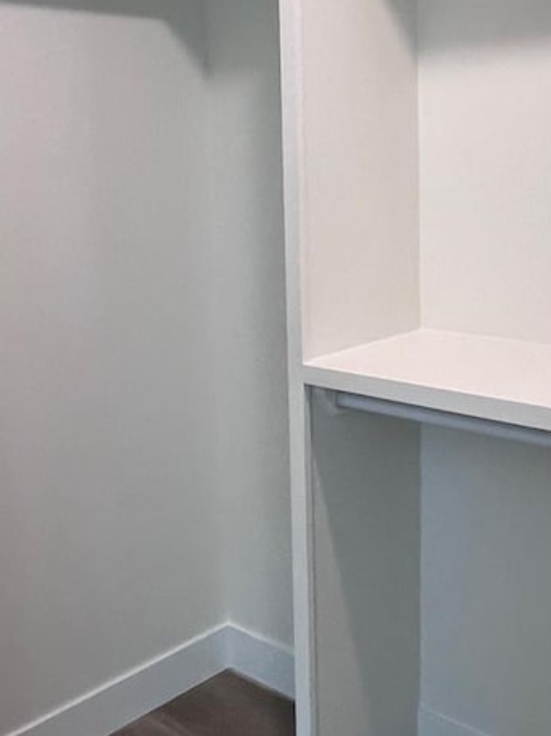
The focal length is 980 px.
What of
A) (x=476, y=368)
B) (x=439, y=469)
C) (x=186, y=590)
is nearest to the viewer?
(x=476, y=368)

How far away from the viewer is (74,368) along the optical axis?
2.35m

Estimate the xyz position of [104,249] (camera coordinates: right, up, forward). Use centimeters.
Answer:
(-42, 29, 237)

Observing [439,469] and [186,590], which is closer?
[439,469]

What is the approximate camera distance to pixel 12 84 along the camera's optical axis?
6.93 feet

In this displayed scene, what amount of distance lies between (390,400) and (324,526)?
0.37 meters

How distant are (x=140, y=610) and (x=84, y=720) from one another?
299 mm

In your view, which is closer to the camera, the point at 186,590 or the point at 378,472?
the point at 378,472

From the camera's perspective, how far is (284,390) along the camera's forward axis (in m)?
2.57

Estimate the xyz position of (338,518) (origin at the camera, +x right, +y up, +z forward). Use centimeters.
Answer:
(13, -31, 209)

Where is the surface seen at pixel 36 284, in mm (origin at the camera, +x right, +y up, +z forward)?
(-558, 194, 2240)

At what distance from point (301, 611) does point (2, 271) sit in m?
0.99

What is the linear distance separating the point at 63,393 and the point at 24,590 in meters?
0.47

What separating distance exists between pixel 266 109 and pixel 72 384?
2.77 ft

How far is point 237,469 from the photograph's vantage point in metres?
2.75

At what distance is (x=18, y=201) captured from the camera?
2174mm

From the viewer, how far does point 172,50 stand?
244cm

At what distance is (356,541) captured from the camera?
2151 mm

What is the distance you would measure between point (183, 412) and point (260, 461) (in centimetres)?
25

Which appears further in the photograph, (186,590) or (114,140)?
(186,590)

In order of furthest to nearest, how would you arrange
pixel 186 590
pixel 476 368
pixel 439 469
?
pixel 186 590 → pixel 439 469 → pixel 476 368

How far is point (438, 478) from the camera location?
2.30m

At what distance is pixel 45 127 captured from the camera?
2.19 meters
